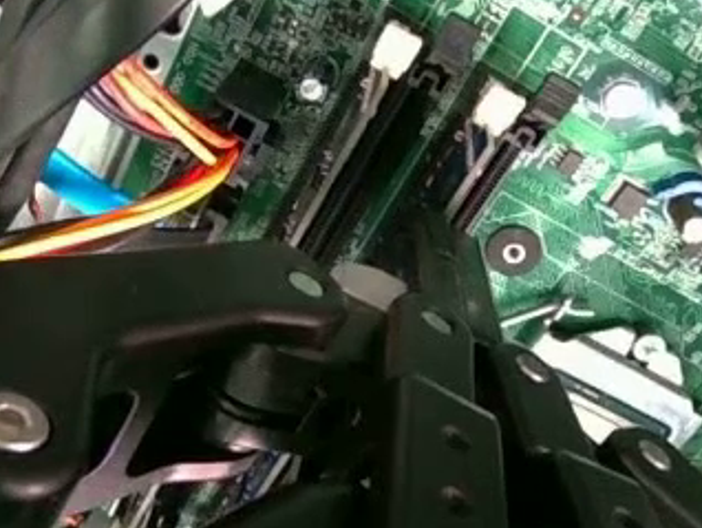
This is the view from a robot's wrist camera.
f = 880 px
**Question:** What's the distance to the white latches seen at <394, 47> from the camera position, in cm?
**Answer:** approx. 15.0 centimetres

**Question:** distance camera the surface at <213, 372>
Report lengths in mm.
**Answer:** approx. 111 millimetres

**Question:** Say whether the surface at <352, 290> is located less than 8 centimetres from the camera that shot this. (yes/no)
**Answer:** no

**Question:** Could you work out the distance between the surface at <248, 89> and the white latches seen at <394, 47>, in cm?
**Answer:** approx. 3.2 centimetres

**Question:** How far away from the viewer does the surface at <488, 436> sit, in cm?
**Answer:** approx. 9.8 centimetres

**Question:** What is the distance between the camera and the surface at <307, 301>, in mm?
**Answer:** approx. 115 millimetres

